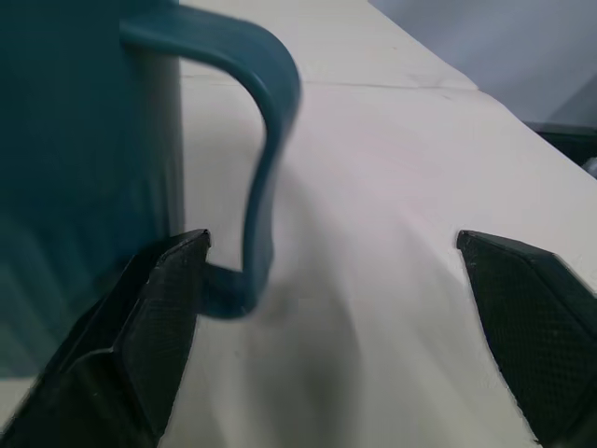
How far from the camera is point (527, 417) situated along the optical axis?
7.0cm

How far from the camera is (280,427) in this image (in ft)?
0.347

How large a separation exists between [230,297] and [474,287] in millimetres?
72

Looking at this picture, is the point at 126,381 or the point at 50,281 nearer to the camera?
the point at 126,381

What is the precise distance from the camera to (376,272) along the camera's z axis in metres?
0.156

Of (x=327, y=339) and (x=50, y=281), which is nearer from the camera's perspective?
(x=50, y=281)

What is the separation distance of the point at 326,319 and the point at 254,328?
0.090 feet

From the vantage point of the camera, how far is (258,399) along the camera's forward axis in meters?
0.111

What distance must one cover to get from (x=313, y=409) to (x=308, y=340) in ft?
0.075

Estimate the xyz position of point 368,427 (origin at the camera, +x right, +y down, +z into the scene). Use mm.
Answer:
(23, 61, 110)

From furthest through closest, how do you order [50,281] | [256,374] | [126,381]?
[256,374] → [50,281] → [126,381]

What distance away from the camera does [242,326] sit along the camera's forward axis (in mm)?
126

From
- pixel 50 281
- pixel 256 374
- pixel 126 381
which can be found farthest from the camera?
pixel 256 374

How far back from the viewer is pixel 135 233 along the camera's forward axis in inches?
3.05

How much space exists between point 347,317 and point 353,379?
2.4 cm

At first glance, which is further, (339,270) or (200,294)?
(339,270)

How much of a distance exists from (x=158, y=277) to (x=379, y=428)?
0.084 meters

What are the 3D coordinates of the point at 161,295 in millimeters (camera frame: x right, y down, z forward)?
(-25, 13, 68)

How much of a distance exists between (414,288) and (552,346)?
0.289 ft

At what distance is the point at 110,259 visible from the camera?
0.254 feet

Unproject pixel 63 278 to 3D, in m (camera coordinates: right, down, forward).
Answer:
(-0.050, 0.012, 0.080)

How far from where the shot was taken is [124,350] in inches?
2.22

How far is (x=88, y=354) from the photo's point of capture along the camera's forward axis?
0.055 meters
